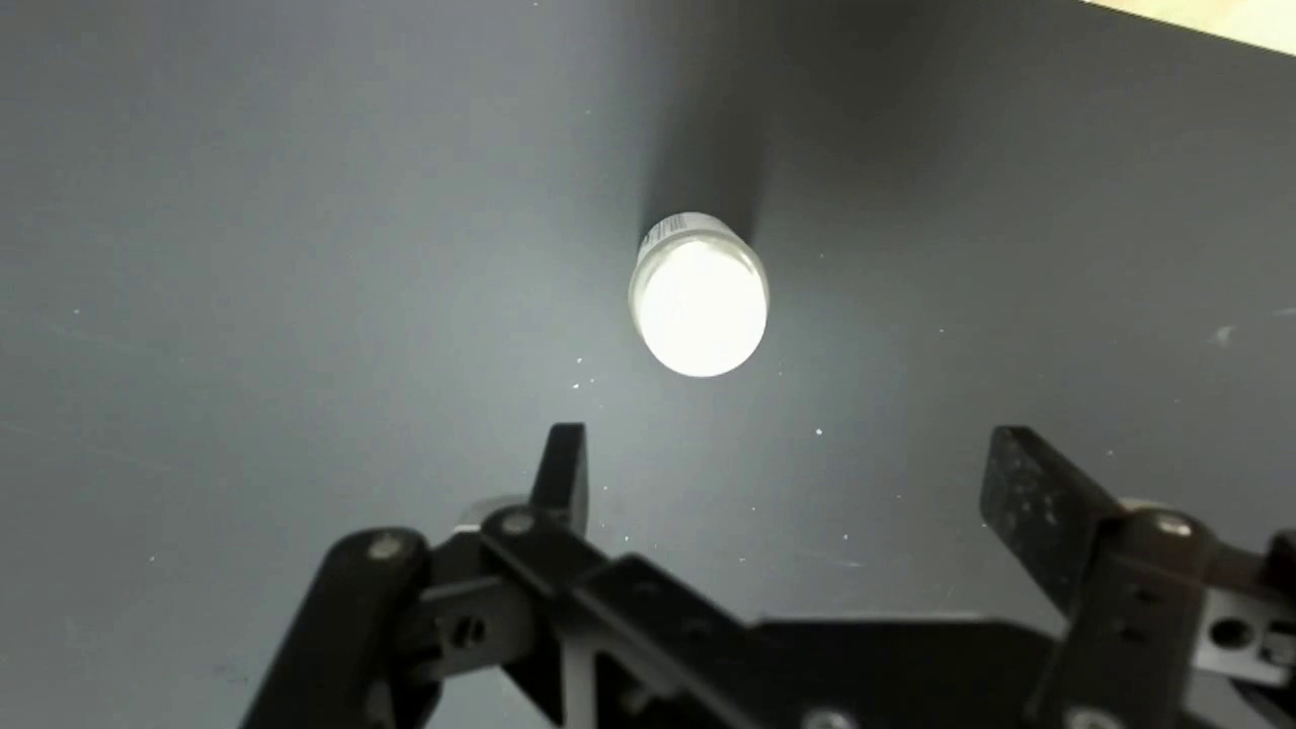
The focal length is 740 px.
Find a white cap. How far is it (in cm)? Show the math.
Location: (700, 287)
Edges: (630, 295), (767, 295)
Apparent size = 767 - 630 = 137 px
Physical size ≈ 4.5 cm
Distance from the camera = focal length · physical size / apparent size = 740 · 4.5 / 137 = 24.3 cm
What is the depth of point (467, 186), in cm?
33.6
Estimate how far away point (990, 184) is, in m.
0.336
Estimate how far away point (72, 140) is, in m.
0.330
